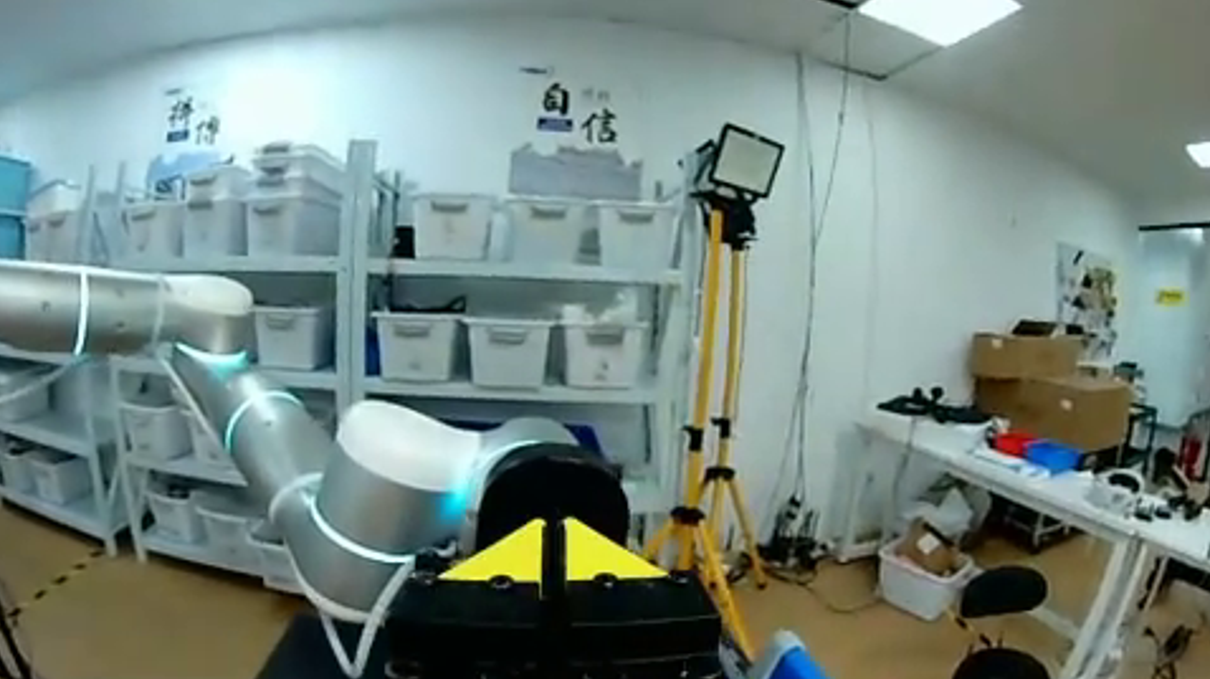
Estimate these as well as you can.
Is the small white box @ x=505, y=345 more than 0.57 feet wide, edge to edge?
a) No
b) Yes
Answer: b
